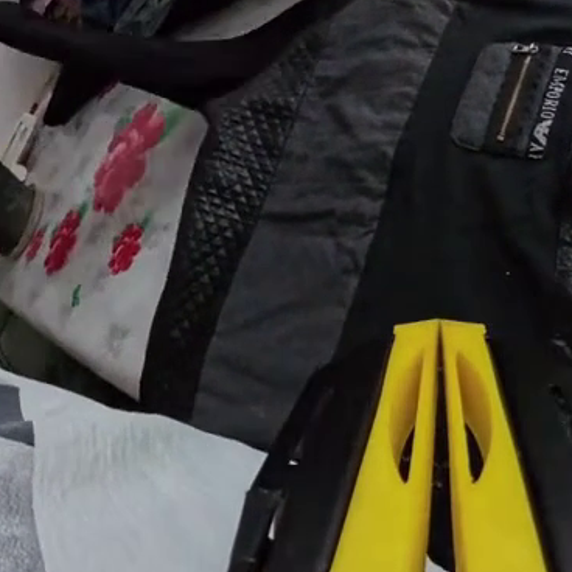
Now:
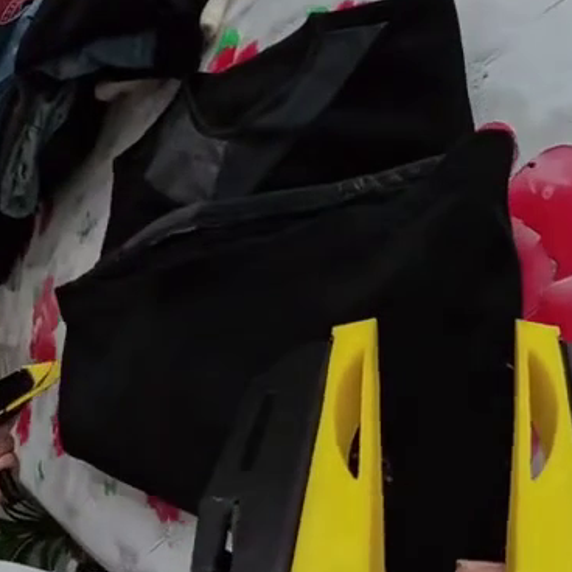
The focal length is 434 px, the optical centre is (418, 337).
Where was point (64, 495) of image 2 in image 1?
[110, 317]
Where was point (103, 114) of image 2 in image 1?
out of view
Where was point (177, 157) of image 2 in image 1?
[391, 4]
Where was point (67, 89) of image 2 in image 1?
out of view
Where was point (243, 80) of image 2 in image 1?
out of view
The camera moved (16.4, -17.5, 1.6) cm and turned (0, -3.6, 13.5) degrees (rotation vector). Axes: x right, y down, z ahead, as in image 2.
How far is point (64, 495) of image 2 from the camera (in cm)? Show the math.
In image 1: (110, 317)
Lens distortion: too large to triangulate
Depth by eye ≈ 51.2 cm
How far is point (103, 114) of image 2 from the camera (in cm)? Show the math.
In image 1: out of view, so can't triangulate
Depth by eye ≈ 57.5 cm
